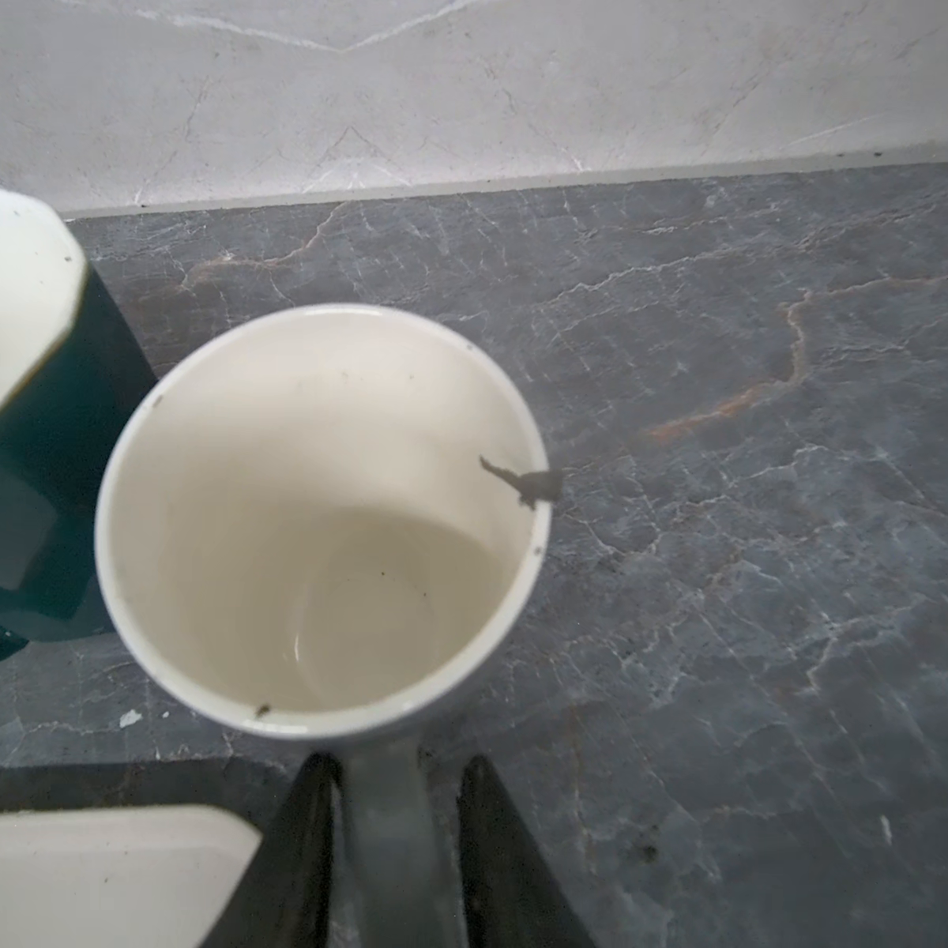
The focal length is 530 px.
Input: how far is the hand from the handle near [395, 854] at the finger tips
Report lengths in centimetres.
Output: It measures 1.1 cm.
